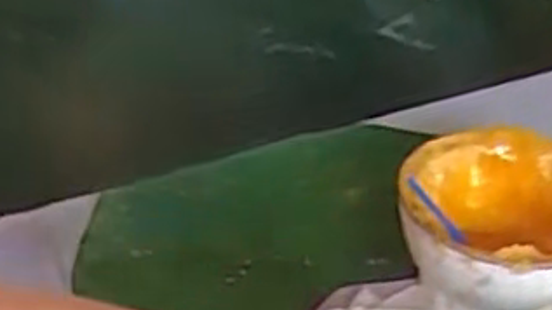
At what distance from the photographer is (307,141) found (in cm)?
59.6

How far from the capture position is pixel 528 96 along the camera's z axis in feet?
2.12

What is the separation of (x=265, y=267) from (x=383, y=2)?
70.46 inches

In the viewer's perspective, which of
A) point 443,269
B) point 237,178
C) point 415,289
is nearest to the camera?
point 443,269

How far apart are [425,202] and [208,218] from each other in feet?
0.43

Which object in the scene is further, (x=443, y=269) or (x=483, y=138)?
(x=483, y=138)

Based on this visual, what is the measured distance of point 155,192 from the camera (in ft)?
1.77

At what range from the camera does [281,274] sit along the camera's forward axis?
51.2cm

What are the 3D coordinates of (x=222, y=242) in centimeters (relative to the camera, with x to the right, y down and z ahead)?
(-2.7, 4.4, 50.9)

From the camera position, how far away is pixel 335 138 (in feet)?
1.93

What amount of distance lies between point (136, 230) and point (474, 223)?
0.577ft

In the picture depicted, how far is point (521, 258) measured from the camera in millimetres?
431

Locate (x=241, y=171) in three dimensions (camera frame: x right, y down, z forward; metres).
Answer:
(-0.019, 0.009, 0.561)

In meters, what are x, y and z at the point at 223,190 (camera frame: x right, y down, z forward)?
(-0.028, 0.019, 0.551)

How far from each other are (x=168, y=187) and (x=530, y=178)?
0.623ft

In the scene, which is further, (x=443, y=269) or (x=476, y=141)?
(x=476, y=141)

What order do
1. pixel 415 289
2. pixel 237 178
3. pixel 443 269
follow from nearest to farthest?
pixel 443 269, pixel 415 289, pixel 237 178

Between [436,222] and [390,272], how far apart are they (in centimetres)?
5.7

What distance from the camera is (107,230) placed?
0.55m

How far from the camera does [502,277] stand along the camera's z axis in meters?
0.44

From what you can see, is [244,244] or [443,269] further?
[244,244]

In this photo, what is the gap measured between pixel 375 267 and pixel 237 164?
104 millimetres

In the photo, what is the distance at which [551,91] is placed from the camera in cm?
65.6
